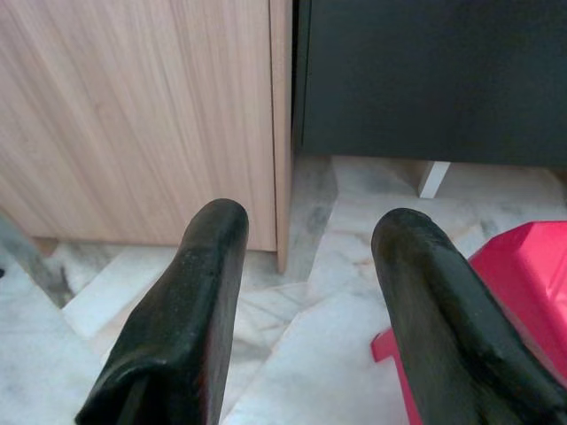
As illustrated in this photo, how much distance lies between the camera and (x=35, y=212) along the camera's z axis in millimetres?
716

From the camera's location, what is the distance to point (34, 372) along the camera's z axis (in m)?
0.695

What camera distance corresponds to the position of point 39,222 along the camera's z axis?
744mm

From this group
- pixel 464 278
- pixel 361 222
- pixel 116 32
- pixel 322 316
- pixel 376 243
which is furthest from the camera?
pixel 361 222

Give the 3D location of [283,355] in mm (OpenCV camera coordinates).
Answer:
(-5, 286, 719)

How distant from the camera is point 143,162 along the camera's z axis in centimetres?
58.4

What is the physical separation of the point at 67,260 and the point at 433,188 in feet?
3.066

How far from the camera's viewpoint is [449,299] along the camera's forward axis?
0.065 metres

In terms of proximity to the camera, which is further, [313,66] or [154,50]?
[313,66]

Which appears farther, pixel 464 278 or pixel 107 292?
pixel 107 292

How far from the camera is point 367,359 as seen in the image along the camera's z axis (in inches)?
28.14

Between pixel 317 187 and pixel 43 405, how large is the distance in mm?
770

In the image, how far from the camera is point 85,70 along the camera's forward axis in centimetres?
45.9

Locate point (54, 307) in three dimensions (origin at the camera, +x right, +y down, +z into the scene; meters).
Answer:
(-0.504, 0.208, 0.780)

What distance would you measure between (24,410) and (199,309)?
826 mm

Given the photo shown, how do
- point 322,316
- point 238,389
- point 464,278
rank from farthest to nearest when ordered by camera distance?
point 322,316, point 238,389, point 464,278

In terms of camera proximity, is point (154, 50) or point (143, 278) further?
point (143, 278)

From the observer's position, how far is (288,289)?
32.02 inches

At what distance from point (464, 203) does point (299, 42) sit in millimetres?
672

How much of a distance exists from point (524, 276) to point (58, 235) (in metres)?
0.839

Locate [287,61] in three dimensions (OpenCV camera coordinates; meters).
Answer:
(0.001, -0.202, 0.484)

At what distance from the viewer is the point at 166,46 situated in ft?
1.399

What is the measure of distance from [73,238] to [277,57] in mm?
623
